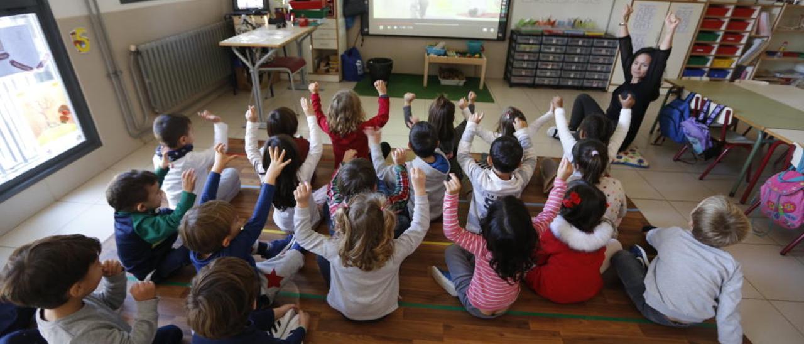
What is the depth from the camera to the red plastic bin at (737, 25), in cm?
541.8
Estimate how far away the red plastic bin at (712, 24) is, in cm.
539.1
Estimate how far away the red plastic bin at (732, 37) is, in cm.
547.7
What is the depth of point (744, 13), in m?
5.297
